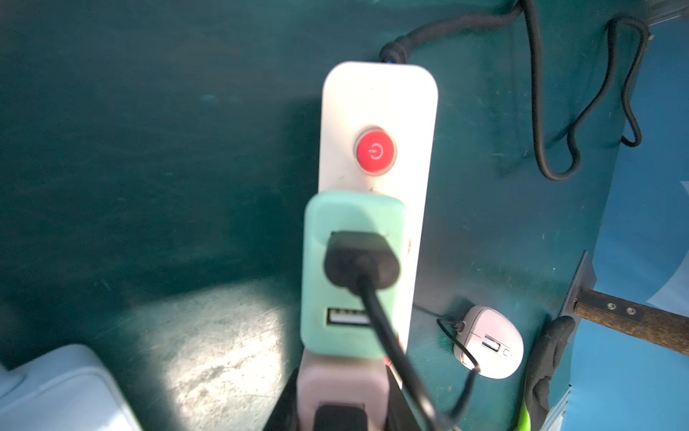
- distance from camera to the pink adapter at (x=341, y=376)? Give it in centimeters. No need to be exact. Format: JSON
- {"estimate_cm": 7}
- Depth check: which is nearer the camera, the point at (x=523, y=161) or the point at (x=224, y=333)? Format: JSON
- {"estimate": "point at (x=224, y=333)"}
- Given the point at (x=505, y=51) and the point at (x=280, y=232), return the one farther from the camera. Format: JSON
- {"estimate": "point at (x=505, y=51)"}
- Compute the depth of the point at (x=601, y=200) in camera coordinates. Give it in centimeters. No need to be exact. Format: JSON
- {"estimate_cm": 41}
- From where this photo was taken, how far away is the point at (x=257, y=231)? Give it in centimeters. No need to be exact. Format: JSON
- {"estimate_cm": 11}
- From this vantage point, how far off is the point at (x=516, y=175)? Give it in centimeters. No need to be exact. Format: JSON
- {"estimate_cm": 24}
